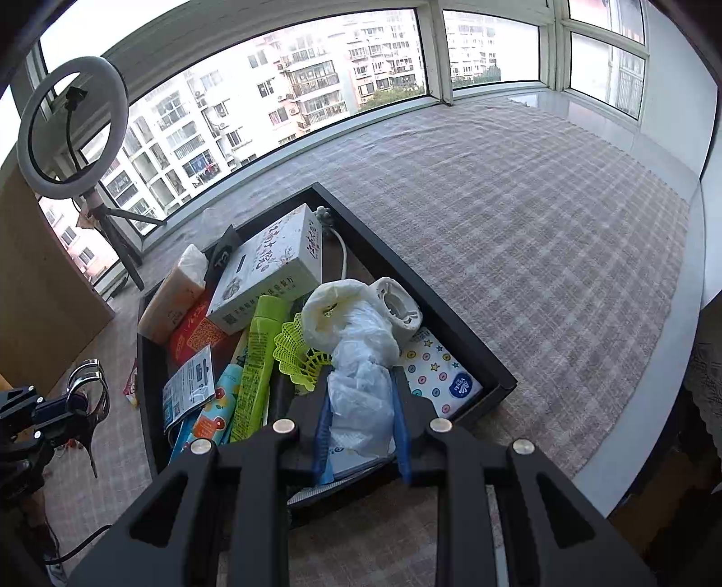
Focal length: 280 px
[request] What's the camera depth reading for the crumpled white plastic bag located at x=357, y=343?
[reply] 12.1 centimeters
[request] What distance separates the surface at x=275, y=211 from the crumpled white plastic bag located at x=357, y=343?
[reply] 29.9 centimeters
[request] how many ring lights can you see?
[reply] there's one ring light.
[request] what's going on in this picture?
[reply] a robot gripper is reaching into a black tray full of household odds and ends on a checked cloth by a big curved window, with apartment buildings outside.
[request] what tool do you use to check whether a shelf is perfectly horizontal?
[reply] a spirit level
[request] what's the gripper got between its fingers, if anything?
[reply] a crumpled white plastic bag
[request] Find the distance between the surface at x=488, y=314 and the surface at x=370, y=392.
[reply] 19.5 centimeters
